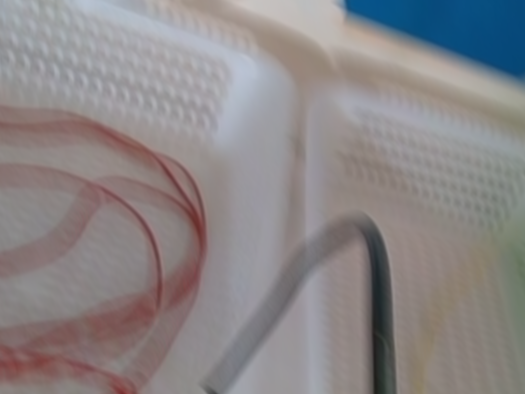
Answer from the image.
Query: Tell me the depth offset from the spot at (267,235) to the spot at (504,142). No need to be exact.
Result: 0.15 meters
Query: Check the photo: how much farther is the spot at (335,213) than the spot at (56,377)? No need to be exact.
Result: 0.16 meters
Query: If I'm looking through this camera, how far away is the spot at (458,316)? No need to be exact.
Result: 0.55 meters
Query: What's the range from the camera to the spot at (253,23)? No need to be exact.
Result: 0.60 meters
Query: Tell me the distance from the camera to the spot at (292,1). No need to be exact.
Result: 0.58 meters
